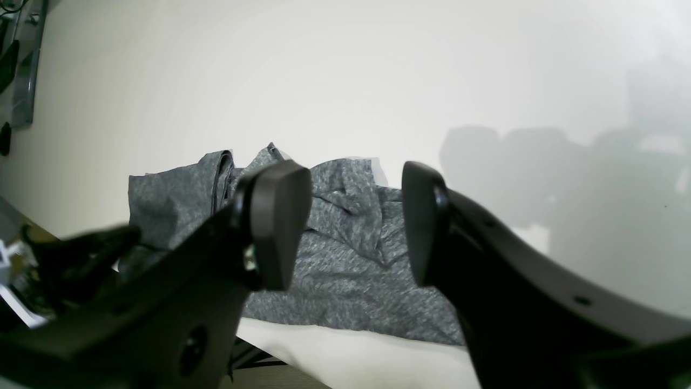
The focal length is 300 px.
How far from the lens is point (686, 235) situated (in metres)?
0.172

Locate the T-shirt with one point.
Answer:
(345, 270)

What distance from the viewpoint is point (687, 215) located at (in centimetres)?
17.2
